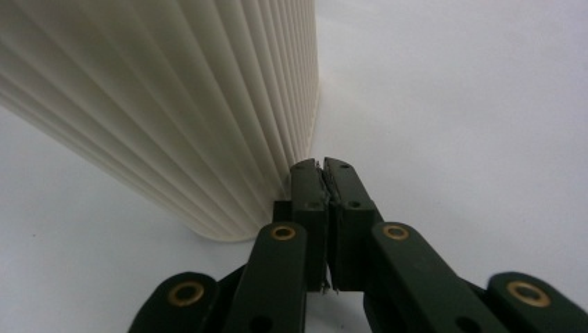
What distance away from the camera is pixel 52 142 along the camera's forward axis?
151 millimetres

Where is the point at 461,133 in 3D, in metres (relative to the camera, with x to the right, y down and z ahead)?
(0.071, -0.014, 0.127)

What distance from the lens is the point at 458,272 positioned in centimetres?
10.3

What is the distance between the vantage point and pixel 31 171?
144mm

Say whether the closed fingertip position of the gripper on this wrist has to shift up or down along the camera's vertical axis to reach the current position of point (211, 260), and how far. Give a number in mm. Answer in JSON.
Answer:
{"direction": "down", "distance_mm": 29}

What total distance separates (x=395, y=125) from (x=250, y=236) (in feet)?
0.259

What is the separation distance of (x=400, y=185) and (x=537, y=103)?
0.072m

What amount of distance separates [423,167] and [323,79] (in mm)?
63

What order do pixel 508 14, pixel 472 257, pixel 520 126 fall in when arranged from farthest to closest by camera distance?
pixel 508 14 → pixel 520 126 → pixel 472 257

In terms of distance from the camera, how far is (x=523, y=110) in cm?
12.8

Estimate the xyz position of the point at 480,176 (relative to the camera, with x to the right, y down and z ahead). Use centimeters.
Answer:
(7.3, 0.4, 11.7)

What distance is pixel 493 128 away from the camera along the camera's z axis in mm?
126

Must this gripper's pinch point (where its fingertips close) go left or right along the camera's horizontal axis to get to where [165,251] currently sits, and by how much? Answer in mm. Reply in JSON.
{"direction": "left", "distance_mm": 59}

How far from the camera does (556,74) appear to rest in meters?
0.134

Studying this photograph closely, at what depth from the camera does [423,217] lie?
113 millimetres

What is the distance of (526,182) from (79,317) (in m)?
0.176

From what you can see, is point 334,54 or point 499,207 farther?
point 334,54

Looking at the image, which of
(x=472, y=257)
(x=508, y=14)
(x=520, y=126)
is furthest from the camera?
(x=508, y=14)

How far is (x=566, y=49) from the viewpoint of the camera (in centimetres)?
14.0

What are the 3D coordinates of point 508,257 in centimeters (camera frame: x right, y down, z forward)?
(7.4, 3.2, 10.3)

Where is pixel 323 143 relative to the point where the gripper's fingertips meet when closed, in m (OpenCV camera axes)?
(0.004, -0.016, 0.020)

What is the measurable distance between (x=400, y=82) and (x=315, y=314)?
0.353 ft

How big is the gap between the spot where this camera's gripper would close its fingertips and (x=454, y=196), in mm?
53

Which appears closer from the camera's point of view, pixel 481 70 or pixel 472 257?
pixel 472 257

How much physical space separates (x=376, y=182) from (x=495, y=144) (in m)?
0.052

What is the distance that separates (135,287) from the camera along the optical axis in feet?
0.373

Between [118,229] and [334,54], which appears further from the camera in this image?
[334,54]
